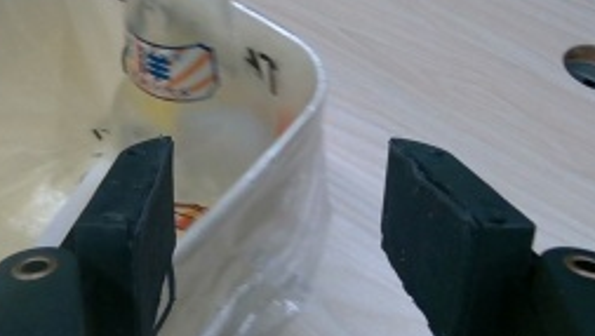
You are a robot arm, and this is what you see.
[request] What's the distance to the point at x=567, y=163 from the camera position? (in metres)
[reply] 0.344 m
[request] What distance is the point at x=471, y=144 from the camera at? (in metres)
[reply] 0.348 m
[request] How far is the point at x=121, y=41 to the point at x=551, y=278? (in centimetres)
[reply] 24.4 cm
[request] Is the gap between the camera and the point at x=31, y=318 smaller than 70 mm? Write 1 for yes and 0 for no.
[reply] 1
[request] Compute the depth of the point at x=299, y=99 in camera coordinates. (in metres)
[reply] 0.193 m
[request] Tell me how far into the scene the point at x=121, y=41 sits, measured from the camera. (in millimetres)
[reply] 262 mm
